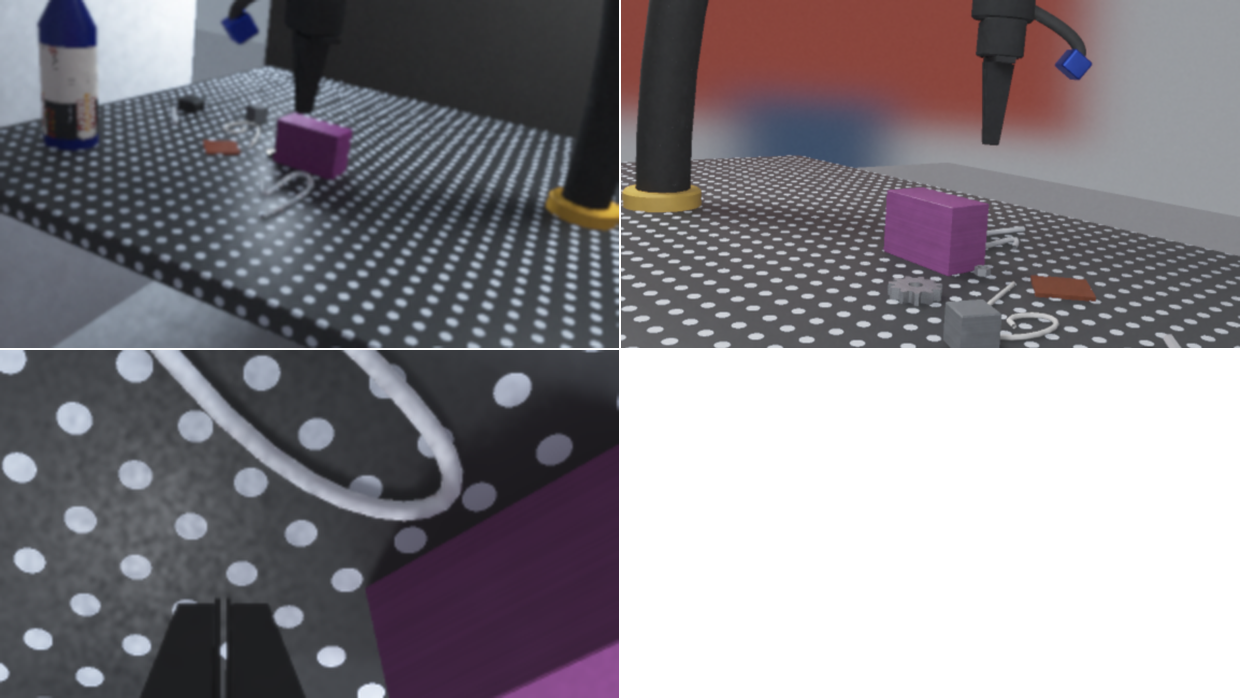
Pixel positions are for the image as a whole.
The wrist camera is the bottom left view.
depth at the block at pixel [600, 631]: 18 centimeters.
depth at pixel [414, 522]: 23 centimeters.
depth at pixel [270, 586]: 24 centimeters.
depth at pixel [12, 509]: 21 centimeters.
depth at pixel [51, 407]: 20 centimeters.
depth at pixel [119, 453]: 21 centimeters.
